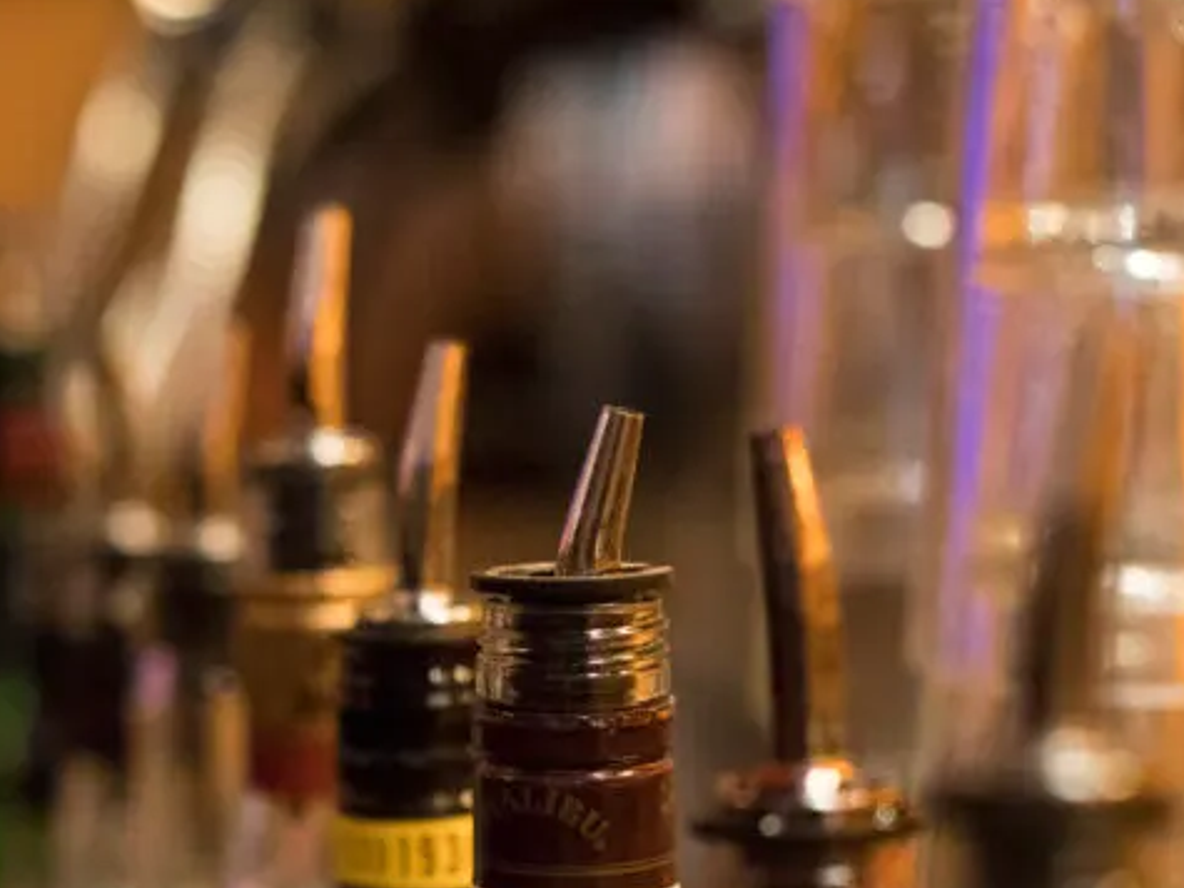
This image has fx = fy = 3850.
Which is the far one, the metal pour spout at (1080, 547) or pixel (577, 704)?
pixel (577, 704)
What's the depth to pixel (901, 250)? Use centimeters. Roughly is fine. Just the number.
101
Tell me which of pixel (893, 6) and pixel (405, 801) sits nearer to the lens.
pixel (405, 801)
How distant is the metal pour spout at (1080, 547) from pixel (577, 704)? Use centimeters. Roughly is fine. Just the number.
10
